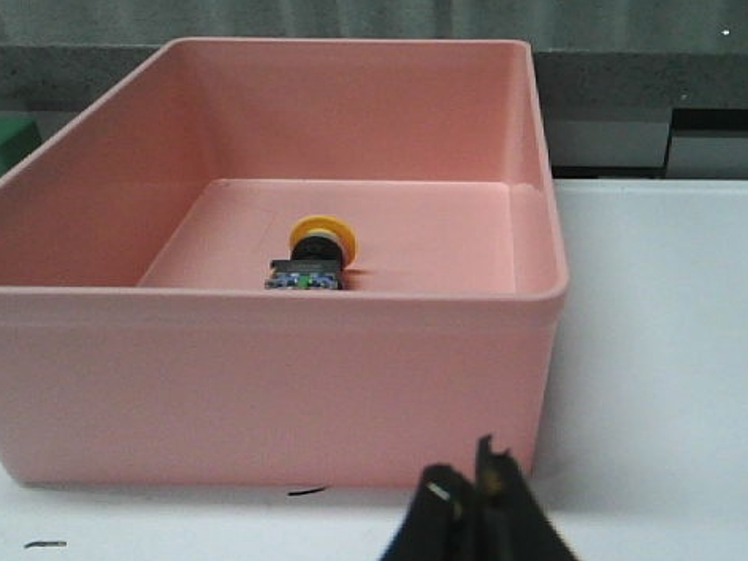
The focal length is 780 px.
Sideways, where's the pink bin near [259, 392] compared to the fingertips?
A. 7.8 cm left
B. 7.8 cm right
A
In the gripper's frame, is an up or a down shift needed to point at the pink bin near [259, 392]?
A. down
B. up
A
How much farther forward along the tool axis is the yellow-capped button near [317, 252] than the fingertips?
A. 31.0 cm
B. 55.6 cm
A
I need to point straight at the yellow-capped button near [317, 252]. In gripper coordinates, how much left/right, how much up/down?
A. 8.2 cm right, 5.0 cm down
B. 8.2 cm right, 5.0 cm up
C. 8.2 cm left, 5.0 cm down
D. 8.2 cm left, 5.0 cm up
C
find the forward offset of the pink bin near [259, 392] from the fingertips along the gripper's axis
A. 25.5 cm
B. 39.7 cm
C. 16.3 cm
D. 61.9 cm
C
